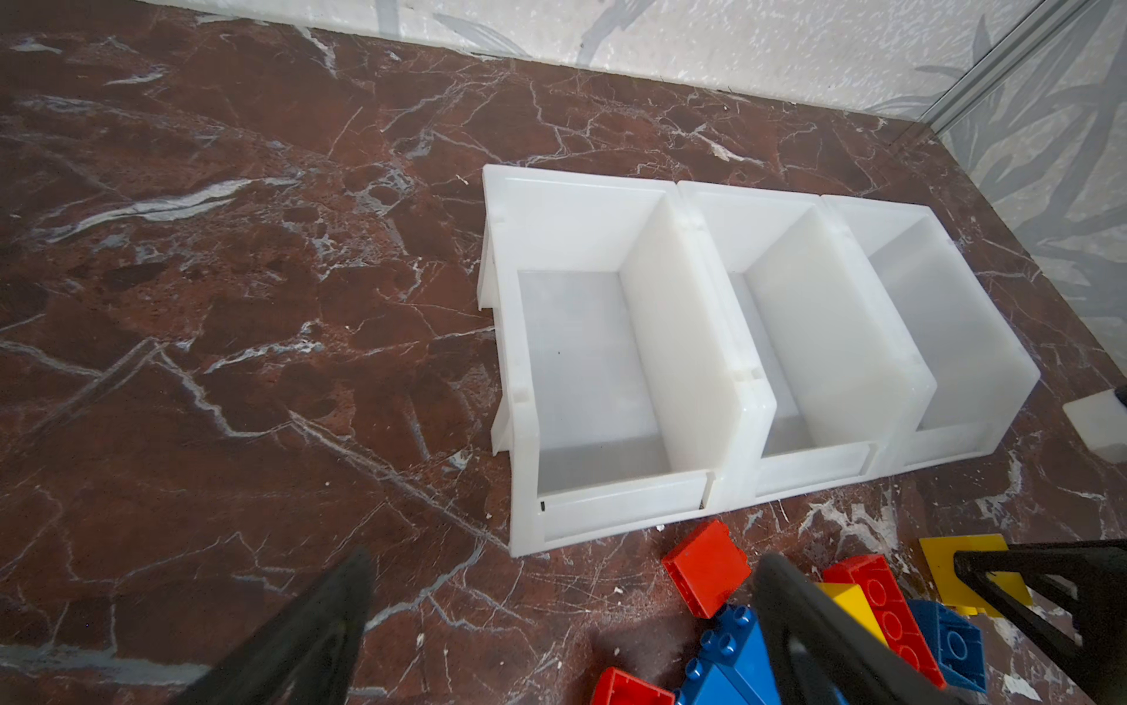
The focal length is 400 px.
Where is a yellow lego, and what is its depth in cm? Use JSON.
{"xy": [854, 596], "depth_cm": 22.0}
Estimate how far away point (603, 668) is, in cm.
20.1
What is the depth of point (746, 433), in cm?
19.8
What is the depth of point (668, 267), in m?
0.24
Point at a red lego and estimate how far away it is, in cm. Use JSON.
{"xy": [706, 564], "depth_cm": 22.1}
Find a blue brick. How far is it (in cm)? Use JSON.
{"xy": [952, 637], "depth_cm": 24.0}
